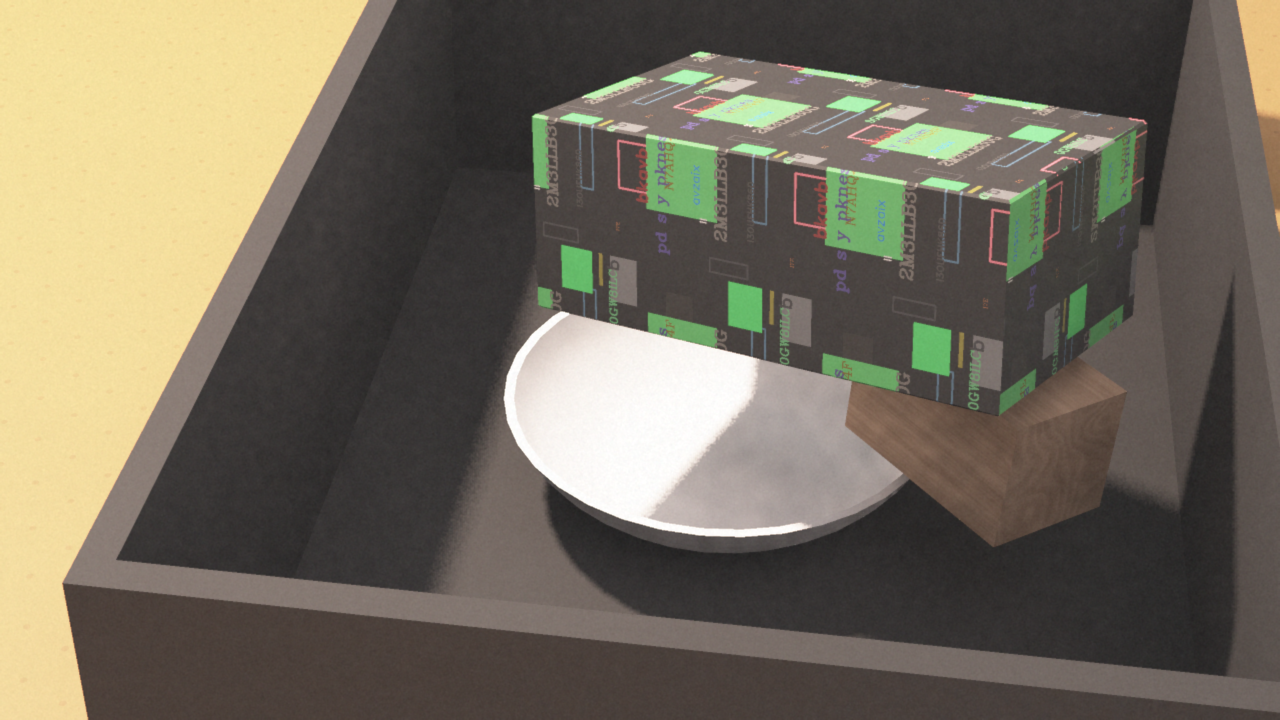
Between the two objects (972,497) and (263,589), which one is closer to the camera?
(263,589)

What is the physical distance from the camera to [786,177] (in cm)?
61.6

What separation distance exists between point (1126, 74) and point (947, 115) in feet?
0.661

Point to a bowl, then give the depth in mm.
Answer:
(690,439), 746 mm

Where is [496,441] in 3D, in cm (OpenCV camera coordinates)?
(-4.9, 2.8, 75.0)

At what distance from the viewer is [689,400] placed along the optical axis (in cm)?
76.4

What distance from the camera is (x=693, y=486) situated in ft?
2.380

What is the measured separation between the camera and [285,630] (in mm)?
514

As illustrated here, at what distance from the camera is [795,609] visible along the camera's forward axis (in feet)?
2.243

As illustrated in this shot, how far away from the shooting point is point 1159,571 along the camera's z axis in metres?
0.700

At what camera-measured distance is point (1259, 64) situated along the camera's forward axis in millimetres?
983

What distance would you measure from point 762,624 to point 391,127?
0.226 m

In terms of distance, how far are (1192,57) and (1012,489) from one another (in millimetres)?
232

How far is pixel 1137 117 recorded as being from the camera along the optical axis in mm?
840

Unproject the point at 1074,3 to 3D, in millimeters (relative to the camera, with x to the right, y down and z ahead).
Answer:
(162, -133, 816)

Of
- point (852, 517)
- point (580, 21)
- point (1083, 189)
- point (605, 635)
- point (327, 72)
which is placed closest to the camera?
point (605, 635)

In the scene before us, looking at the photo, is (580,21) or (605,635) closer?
(605,635)

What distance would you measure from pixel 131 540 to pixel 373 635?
0.223 feet
